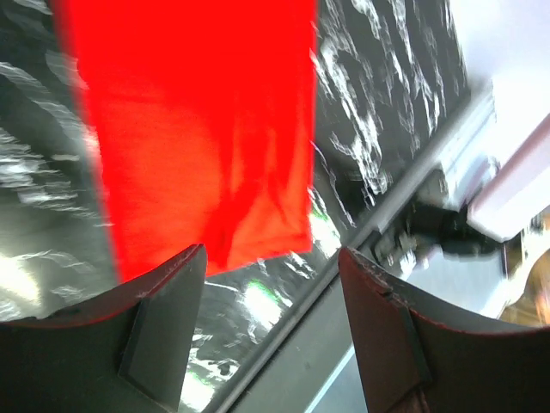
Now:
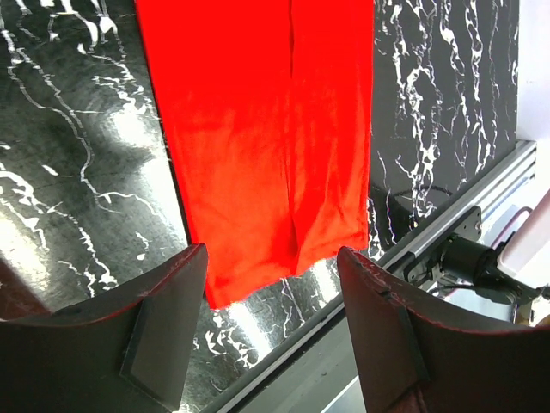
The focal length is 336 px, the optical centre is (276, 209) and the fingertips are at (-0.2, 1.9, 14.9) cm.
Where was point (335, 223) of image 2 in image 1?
[275, 221]
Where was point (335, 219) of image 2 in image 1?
[275, 217]
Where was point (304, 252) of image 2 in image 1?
[238, 248]
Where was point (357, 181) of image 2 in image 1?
[297, 178]
